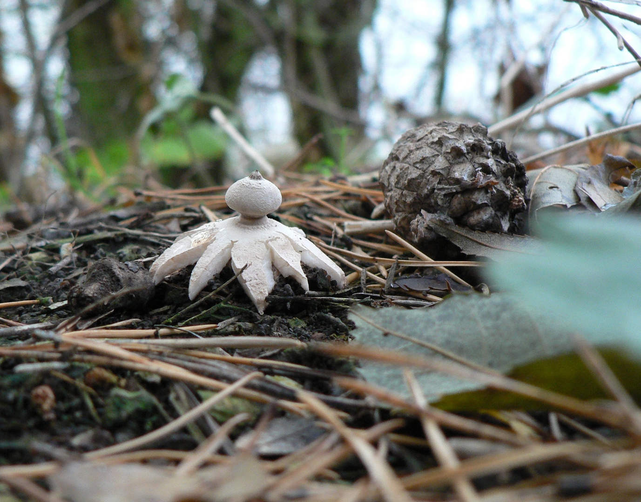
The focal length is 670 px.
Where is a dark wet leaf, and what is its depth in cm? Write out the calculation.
Location: (284, 436)
Edge pixels: (236, 445), (326, 429)
Size in the image = √((326 - 236)² + (445 - 429)²) = 91 px
Physical size ≈ 1.6 cm
Distance from the camera = focal length × physical size / size in the image = 670 × 1.6 / 91 = 11.8 cm
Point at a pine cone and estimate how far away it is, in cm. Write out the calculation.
Location: (453, 181)
Edge pixels: (381, 174), (525, 188)
Size in the image = √((525 - 381)² + (188 - 174)²) = 145 px
Physical size ≈ 3.7 cm
Distance from the camera = focal length × physical size / size in the image = 670 × 3.7 / 145 = 17.1 cm
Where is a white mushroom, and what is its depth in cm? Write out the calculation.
Location: (246, 246)
Edge pixels: (154, 261), (320, 249)
Size in the image = √((320 - 154)² + (261 - 249)²) = 166 px
Physical size ≈ 4.0 cm
Distance from the camera = focal length × physical size / size in the image = 670 × 4.0 / 166 = 16.1 cm
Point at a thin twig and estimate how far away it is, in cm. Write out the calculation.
Location: (481, 379)
Edge pixels: (314, 343), (625, 417)
Size in the image = √((625 - 314)² + (417 - 343)²) = 320 px
Physical size ≈ 4.9 cm
Distance from the camera = focal length × physical size / size in the image = 670 × 4.9 / 320 = 10.3 cm
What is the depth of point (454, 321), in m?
0.125
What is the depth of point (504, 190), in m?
0.171
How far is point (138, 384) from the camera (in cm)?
12.8
